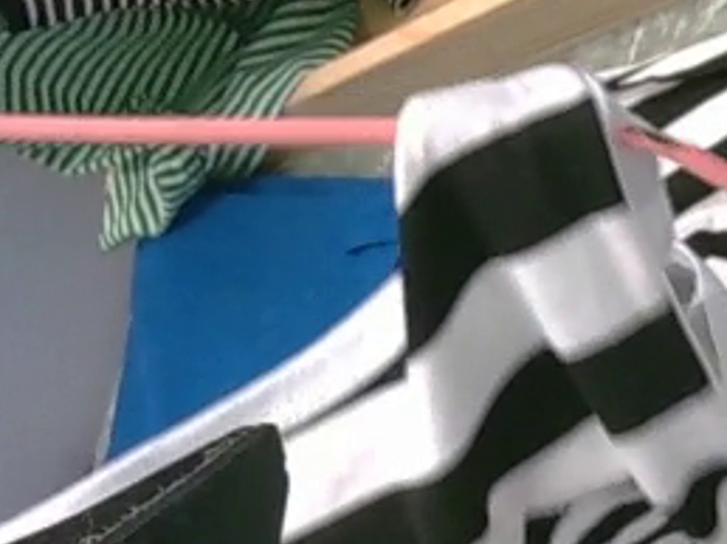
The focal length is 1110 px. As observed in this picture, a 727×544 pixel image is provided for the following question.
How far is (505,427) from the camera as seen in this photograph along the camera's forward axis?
20.8 centimetres

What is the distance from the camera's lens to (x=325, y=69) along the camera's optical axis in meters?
0.650

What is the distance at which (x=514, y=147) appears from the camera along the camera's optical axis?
0.181 meters

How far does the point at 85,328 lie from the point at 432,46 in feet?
1.296

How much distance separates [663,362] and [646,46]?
0.385m

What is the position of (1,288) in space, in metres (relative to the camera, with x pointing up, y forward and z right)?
(-0.013, 0.830, -0.245)

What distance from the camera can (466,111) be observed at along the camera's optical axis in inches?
7.19

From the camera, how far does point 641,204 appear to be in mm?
183

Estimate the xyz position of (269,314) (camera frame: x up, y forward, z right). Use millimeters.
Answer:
(-25, 660, -52)

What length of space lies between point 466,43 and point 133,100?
231 mm

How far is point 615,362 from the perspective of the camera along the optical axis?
0.615ft

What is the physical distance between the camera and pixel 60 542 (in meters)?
0.107

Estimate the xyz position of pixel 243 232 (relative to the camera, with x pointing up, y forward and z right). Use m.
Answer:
(0.023, 0.695, -0.069)

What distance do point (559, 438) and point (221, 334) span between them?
0.492 metres

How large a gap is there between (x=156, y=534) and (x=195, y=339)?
0.599 m

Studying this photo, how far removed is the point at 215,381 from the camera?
68.0cm

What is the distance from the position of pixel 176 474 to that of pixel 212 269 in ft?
1.920

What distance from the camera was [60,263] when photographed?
0.852 metres
